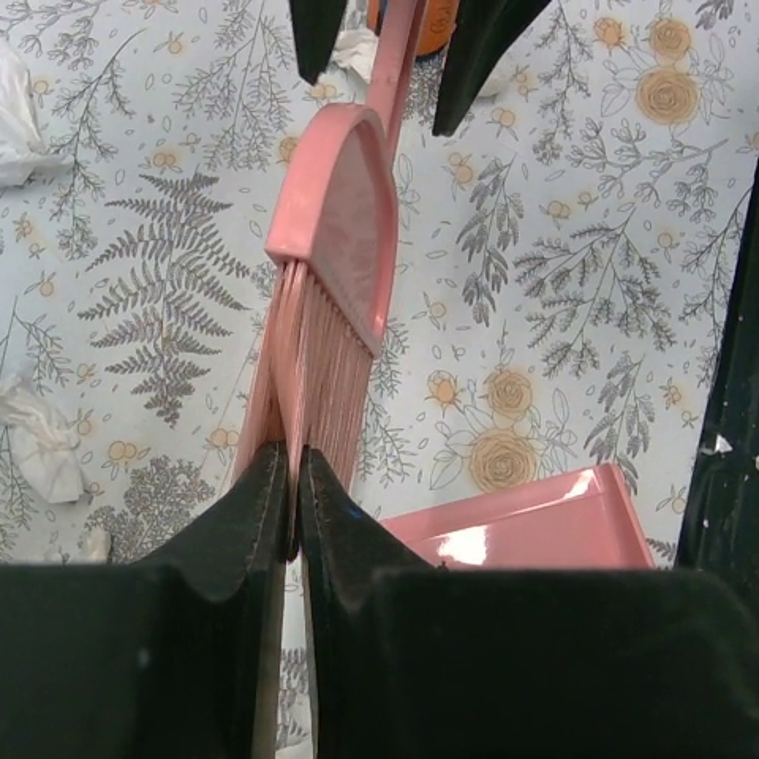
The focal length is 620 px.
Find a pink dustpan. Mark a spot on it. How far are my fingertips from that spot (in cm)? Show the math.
Where the fingertips would meet: at (293, 460), depth ≈ 14.9 cm
Pink dustpan: at (573, 521), depth ≈ 35.1 cm
Forward = object depth - fingertip depth = 35.1 - 14.9 = 20.2 cm
Right of the fingertips ≈ 15.7 cm
Down from the fingertips ≈ 5.9 cm
Distance = √(forward² + right² + down²) = √(20.2² + 15.7² + 5.9²) = 26.3 cm
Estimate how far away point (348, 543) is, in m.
0.087
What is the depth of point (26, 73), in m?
0.391
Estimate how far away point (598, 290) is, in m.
0.373
